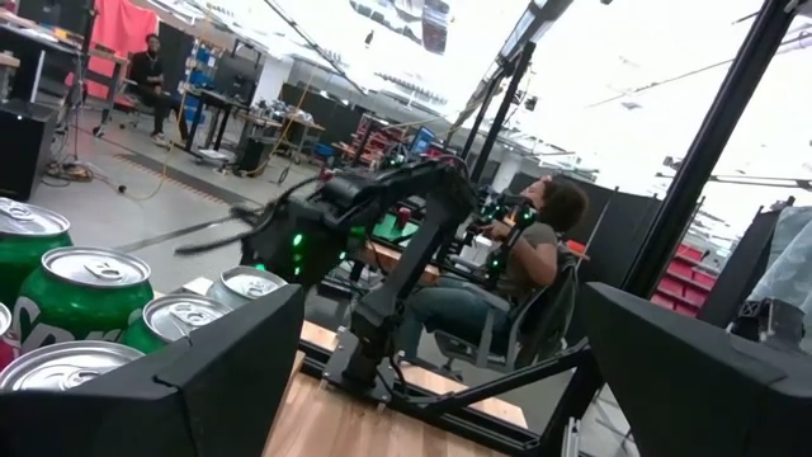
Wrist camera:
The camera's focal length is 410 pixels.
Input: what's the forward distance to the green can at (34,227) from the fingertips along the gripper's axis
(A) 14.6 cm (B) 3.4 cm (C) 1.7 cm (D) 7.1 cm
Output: A
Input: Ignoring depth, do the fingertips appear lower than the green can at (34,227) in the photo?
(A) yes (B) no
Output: A
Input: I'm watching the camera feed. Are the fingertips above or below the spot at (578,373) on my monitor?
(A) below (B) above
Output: B
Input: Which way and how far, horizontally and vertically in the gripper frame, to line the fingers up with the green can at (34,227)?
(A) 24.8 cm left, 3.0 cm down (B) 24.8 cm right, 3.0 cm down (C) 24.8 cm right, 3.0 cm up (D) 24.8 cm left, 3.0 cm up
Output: A
